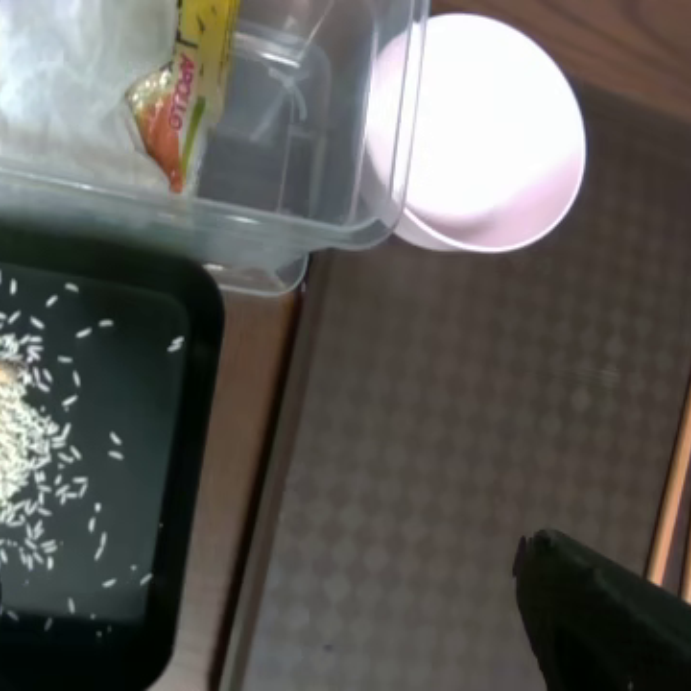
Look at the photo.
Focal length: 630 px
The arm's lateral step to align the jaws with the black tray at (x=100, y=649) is 6.9 cm to the left.
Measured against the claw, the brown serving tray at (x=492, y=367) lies right.
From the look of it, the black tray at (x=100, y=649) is 28.4 cm from the camera.
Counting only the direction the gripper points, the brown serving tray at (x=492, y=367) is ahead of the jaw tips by 23.5 cm.
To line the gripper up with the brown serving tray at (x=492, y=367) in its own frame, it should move 13.3 cm to the right and 9.1 cm down.
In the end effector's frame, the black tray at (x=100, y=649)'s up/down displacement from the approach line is 17.8 cm down.
